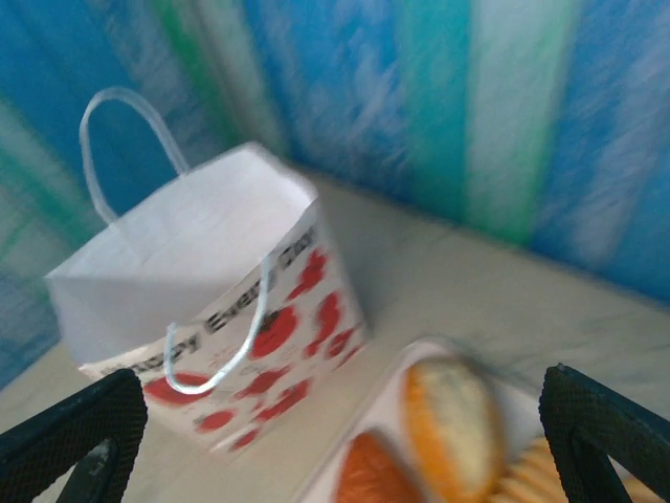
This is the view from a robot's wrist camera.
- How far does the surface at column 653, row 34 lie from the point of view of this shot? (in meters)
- Roughly 0.328 m.
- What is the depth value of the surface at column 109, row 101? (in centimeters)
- 62.3 cm, roughly.
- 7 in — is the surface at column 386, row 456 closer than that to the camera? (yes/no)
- No.
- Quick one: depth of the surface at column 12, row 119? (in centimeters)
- Looks like 54.1 cm.
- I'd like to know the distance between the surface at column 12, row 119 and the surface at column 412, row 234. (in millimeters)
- Roughly 576 mm in a straight line.
